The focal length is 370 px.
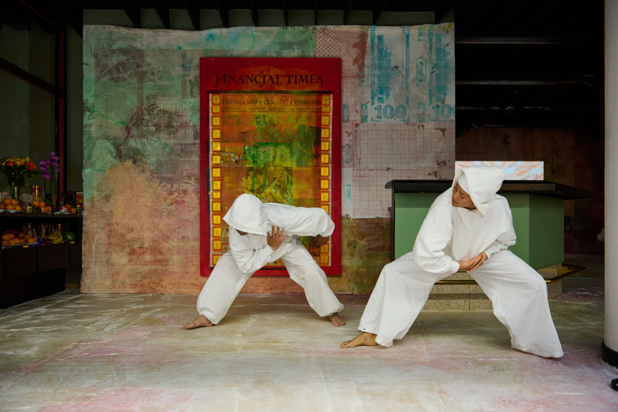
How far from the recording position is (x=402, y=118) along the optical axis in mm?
4586

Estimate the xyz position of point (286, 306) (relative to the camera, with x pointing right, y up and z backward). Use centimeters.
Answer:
(-24, -105, -388)

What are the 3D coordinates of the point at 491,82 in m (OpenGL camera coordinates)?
(2.89, 1.97, -5.91)

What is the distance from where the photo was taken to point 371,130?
459 cm

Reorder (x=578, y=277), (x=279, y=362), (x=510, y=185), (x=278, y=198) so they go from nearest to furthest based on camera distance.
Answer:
1. (x=279, y=362)
2. (x=510, y=185)
3. (x=278, y=198)
4. (x=578, y=277)

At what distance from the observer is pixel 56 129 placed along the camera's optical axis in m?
4.72

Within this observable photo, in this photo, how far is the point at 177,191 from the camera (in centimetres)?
457

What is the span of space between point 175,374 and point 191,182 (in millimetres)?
2799

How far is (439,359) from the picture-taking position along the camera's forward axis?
7.90 feet

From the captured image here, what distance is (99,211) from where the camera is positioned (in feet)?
15.0

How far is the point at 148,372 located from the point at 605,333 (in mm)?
2863

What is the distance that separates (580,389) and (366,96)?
358 centimetres

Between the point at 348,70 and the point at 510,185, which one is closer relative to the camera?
the point at 510,185

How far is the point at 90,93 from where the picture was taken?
15.0ft

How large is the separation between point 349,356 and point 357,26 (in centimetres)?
388

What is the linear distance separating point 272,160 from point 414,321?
2452 millimetres

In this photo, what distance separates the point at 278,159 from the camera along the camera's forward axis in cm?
455

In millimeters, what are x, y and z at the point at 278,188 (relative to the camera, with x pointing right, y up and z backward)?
(-367, 213, -4551)

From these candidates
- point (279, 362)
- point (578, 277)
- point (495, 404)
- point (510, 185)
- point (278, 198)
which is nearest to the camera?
point (495, 404)

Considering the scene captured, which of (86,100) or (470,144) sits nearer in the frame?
(86,100)

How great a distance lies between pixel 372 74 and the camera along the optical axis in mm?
4586

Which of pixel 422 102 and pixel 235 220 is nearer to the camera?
pixel 235 220

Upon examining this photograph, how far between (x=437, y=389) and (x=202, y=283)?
10.7 feet
